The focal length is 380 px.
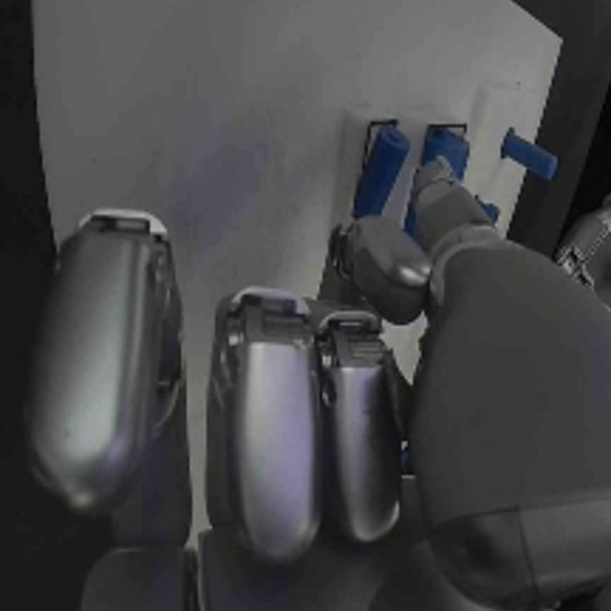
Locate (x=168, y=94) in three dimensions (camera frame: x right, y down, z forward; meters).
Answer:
(-0.043, -0.049, 0.106)

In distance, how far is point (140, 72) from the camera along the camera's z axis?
98mm

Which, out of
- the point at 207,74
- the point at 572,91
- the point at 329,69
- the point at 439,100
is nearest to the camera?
the point at 207,74

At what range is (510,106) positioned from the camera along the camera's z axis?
245 millimetres

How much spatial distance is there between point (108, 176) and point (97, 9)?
3.8 cm

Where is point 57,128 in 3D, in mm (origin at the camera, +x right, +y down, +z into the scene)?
(-69, -36, 90)

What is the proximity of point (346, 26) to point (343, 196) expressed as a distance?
0.193ft

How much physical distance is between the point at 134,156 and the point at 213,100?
2.9 cm

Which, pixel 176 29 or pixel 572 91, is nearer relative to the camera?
pixel 176 29

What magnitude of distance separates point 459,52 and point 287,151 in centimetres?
11.9

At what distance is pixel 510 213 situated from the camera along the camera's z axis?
1.108 feet

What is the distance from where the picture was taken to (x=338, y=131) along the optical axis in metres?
0.154

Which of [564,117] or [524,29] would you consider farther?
[564,117]

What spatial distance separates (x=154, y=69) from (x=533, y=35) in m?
0.276

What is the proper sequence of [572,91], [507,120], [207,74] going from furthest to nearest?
[572,91], [507,120], [207,74]

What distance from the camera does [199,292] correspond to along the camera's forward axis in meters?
0.146

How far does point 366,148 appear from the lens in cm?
15.2

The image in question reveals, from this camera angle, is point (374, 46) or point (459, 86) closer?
point (374, 46)

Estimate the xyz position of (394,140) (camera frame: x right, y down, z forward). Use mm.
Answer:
(35, -53, 144)

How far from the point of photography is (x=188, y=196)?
125 millimetres

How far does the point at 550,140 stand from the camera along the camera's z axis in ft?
1.145

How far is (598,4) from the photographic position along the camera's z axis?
307 millimetres

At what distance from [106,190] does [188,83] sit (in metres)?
0.036
